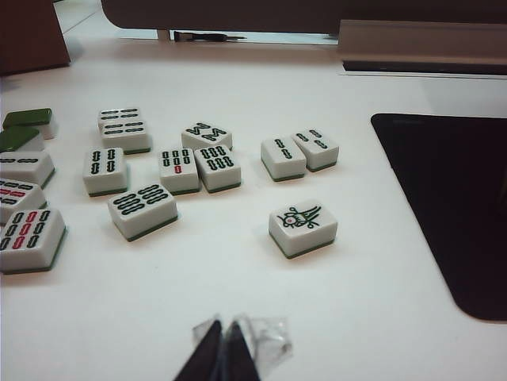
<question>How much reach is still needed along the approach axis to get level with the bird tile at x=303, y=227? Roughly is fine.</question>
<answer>The bird tile at x=303, y=227: 0.15 metres.</answer>
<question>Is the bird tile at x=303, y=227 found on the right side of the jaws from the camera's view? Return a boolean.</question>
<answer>True</answer>
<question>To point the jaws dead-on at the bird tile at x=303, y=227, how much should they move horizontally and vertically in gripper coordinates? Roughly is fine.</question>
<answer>Shift 0.04 metres right and 0.07 metres down.</answer>
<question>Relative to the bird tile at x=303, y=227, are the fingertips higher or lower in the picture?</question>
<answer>In the picture, the fingertips appear lower than the bird tile at x=303, y=227.</answer>
